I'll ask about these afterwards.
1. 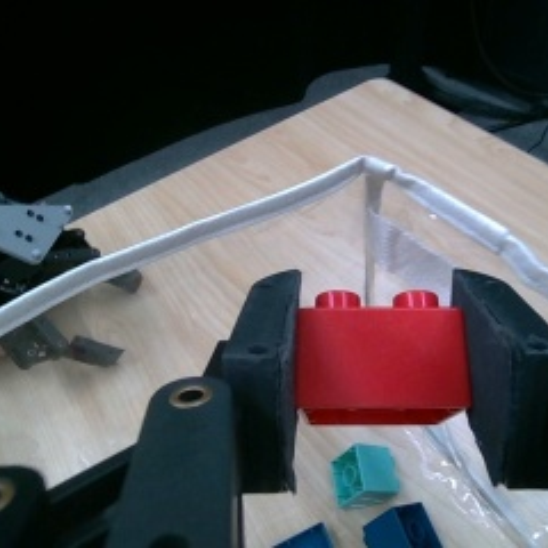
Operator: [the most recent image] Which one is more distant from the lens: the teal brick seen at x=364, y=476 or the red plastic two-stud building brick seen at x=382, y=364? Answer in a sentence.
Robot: Out of the teal brick seen at x=364, y=476 and the red plastic two-stud building brick seen at x=382, y=364, the one further from the camera is the teal brick.
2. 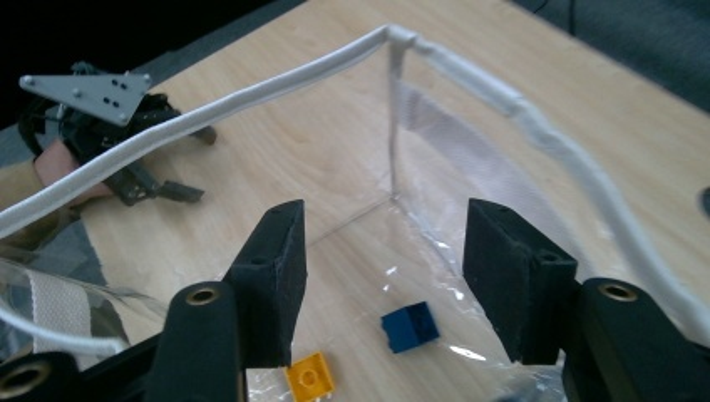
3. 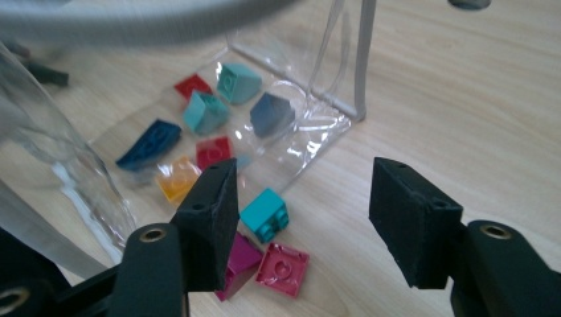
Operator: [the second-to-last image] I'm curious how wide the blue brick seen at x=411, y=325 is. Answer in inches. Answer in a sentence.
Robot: Edge to edge, the blue brick seen at x=411, y=325 spans 1.6 inches.
